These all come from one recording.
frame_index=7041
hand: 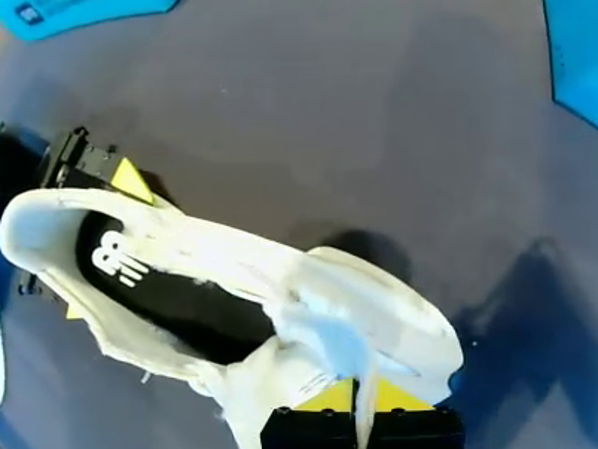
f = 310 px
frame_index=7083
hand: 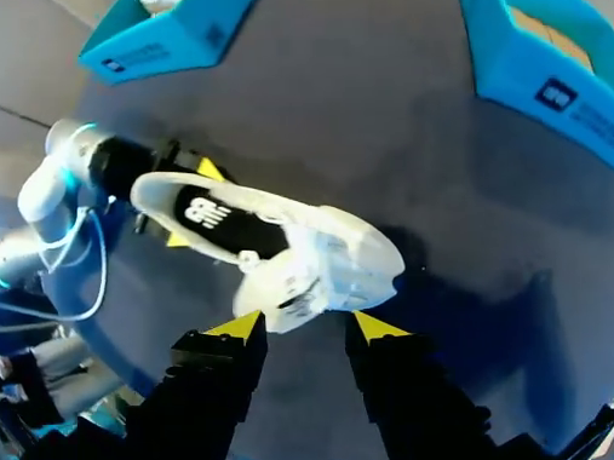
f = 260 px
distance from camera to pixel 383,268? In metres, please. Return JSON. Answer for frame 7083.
{"value_m": 0.220}
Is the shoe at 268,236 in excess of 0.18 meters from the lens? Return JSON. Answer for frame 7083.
{"value": true}
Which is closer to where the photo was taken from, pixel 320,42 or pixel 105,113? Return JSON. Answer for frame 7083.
{"value": "pixel 320,42"}
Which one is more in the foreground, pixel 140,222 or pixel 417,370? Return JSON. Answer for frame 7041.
{"value": "pixel 417,370"}
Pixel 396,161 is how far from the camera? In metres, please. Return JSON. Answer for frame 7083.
{"value_m": 0.282}
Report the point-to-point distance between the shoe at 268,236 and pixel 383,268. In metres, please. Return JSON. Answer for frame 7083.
{"value_m": 0.128}
